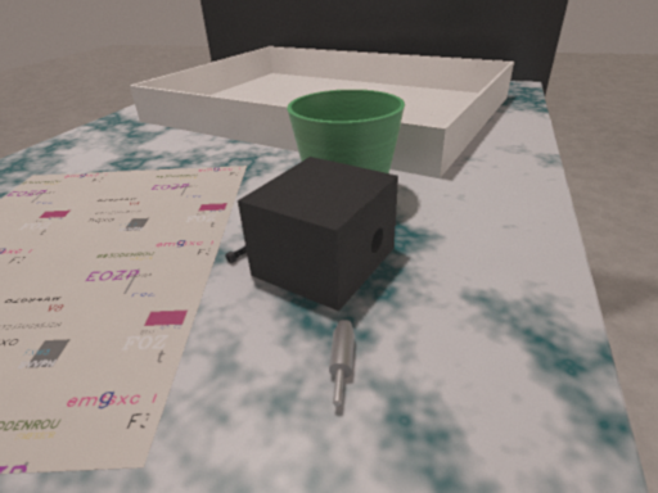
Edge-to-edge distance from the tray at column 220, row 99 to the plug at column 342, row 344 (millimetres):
202
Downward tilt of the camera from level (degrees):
34
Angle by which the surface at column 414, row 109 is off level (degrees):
0
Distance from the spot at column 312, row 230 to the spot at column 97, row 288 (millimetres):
148
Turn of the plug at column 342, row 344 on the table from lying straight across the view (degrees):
84
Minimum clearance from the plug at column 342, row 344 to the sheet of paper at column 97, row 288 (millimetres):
75
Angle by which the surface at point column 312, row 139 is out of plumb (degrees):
10
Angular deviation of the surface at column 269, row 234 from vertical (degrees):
0
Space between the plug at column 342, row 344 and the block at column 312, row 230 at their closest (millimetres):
16
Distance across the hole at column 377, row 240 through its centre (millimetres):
16
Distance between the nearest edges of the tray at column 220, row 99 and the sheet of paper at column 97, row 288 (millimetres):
52
